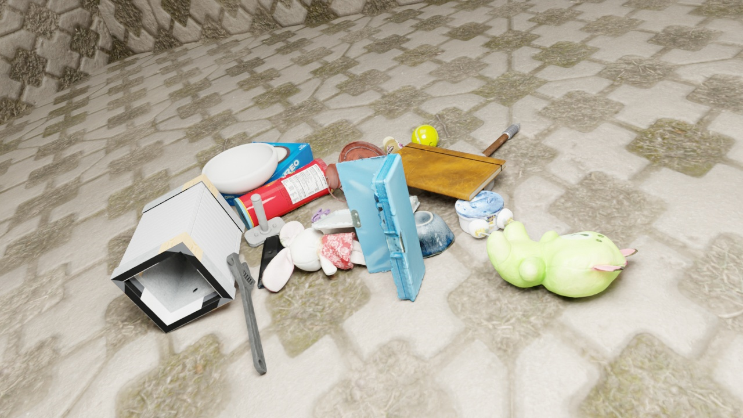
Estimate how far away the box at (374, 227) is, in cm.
86.1
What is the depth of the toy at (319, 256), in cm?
98.2
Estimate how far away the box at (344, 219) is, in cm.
102.0
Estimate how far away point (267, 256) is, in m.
1.034
